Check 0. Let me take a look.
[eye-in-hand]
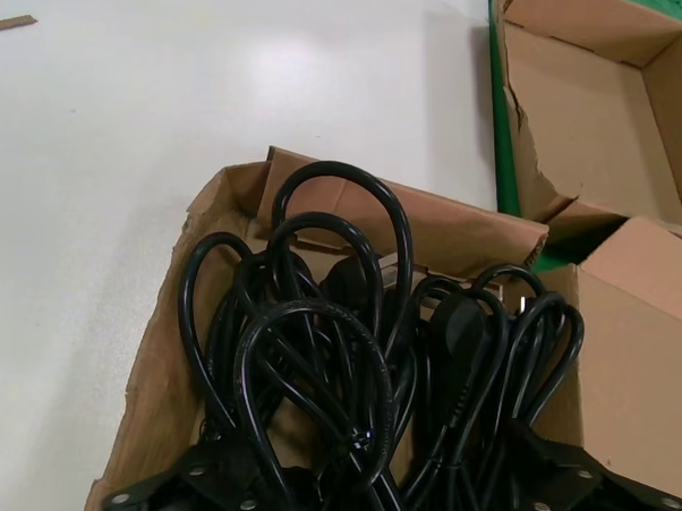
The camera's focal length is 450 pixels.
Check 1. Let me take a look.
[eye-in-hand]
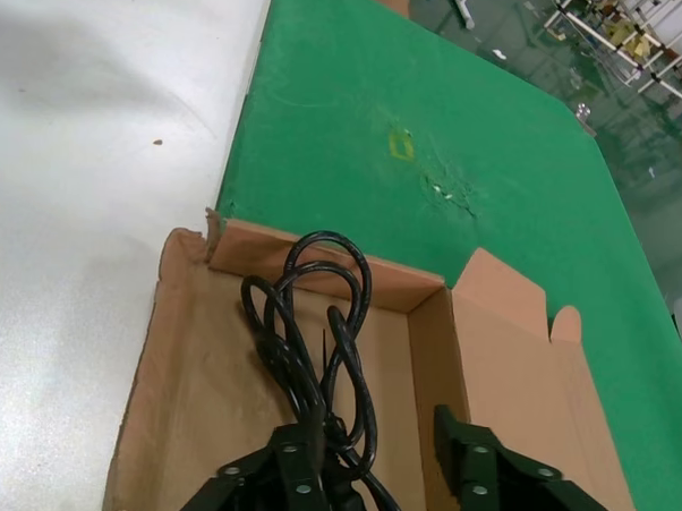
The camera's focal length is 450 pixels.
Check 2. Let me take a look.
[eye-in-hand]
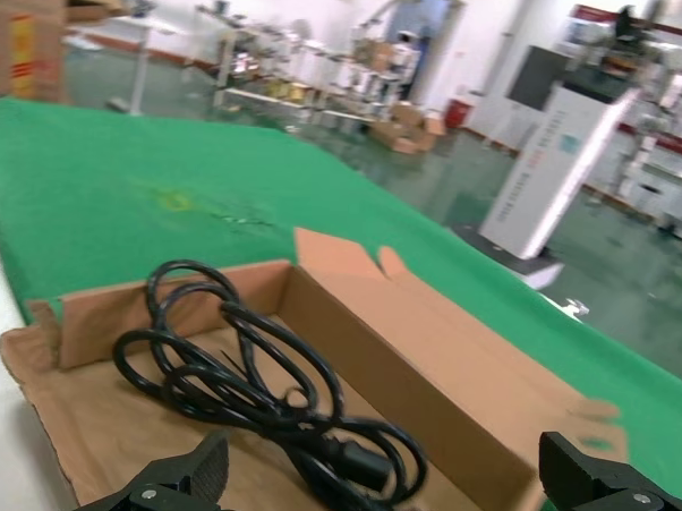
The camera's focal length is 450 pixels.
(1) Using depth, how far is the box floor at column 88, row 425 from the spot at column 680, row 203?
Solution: about 606.9 cm
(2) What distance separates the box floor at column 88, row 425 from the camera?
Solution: about 24.3 cm
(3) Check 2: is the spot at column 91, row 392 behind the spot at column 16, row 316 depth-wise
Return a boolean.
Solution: false
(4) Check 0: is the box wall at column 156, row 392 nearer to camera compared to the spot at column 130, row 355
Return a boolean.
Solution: true
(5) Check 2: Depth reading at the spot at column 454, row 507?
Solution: about 27.9 cm
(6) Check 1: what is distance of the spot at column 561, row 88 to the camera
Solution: about 323.1 cm
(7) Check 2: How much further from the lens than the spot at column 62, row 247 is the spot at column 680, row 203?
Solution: about 445.3 cm
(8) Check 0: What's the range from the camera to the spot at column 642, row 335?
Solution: about 28.9 cm
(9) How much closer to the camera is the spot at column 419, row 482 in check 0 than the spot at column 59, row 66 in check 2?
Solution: 127.4 cm
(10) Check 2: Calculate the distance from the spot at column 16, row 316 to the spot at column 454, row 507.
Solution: about 31.7 cm
